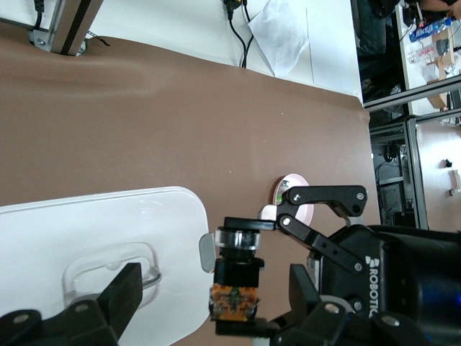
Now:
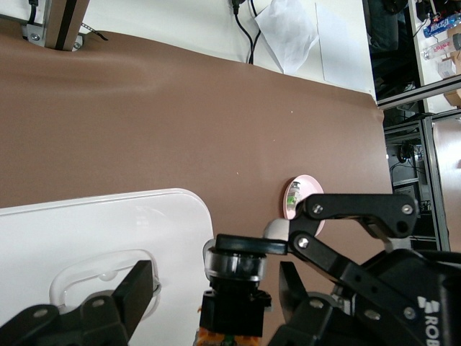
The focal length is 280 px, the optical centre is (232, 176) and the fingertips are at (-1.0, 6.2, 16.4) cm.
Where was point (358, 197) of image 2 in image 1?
[326, 188]
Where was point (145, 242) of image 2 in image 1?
[146, 236]
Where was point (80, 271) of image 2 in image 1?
[88, 261]
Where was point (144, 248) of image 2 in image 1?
[145, 241]
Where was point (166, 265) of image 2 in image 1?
[166, 256]
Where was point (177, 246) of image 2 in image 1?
[175, 239]
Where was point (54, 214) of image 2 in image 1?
[59, 210]
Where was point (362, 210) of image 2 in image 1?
[329, 197]
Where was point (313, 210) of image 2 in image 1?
[293, 198]
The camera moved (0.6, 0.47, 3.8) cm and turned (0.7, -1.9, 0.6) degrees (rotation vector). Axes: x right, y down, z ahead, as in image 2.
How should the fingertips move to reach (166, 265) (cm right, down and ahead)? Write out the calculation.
Match in image 1: (166, 256)
Lens distortion: small
Without the rotation = (166, 256) rotated by (-0.7, 1.9, -0.6) degrees = (176, 260)
Parallax in x = 176 − 166 = 10 px
Pixels from centre = 176 − 232 = -56 px
Depth = (focal length × move right − pixels from centre × move ahead) ÷ parallax = (280 × 0.6 − (-56) × 3.8) ÷ 10 = (168 − (-212.8)) ÷ 10 = 380.8 ÷ 10 = 38.1 cm
Right of the camera = (x − centre x) × depth ÷ focal length = (166 − 232) × 38.1 ÷ 280 = -9.0 cm
Down from the camera = (y − centre y) × depth ÷ focal length = (265 − 176) × 38.1 ÷ 280 = 12.1 cm
From the fingertips = (right, down, depth) − fingertips = (-9.0, 12.1, 38.1) − (-1.0, 6.2, 16.4) = (-8.0, 5.9, 21.7) cm
If I closed now, would that point be between the fingertips? no
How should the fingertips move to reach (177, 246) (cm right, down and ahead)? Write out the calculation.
Match in image 1: (175, 239)
Lens distortion: small
Without the rotation = (175, 239) rotated by (-0.7, 1.9, -0.6) degrees = (185, 243)
Parallax in x = 185 − 177 = 8 px, too small to triangulate
Estimated depth ≈ 39.8 cm
Right of the camera = (x − centre x) × depth ÷ focal length = (177 − 232) × 39.8 ÷ 280 = -7.8 cm
Down from the camera = (y − centre y) × depth ÷ focal length = (246 − 176) × 39.8 ÷ 280 = 9.9 cm
From the fingertips = (right, down, depth) − fingertips = (-7.8, 9.9, 39.8) − (-1.0, 6.2, 16.4) = (-6.8, 3.7, 23.4) cm
If I closed now, would that point be between the fingertips? no
